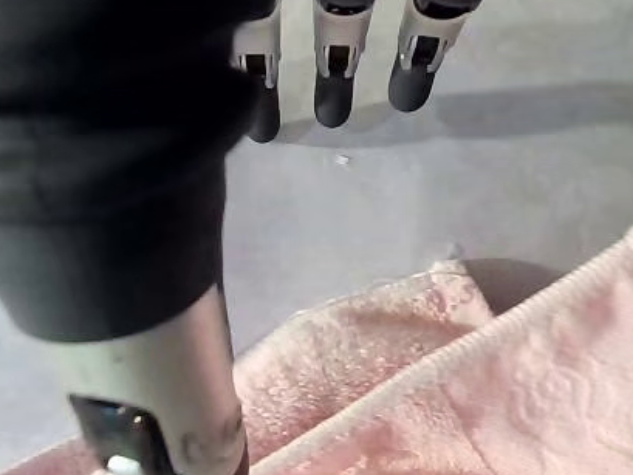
- Quick one: depth of the spot at (556, 410) in m?
- 0.178 meters
- Tell me how far it is between the spot at (406, 98) and the spot at (211, 440). I need it in m.
- 0.136 meters
- For my depth test, please say which of the spot at (282, 177) and the spot at (211, 440) is the farther object.
- The spot at (282, 177)
